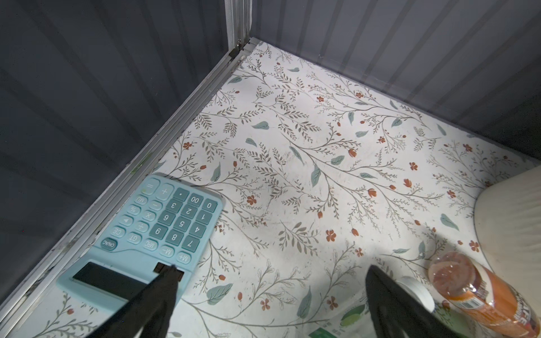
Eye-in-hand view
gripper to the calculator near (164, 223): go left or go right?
Left
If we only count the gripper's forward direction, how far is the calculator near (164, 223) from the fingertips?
12.7 centimetres
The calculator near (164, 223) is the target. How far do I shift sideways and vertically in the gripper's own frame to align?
Left 13.3 centimetres, then down 7.8 centimetres
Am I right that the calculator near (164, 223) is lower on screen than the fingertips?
No
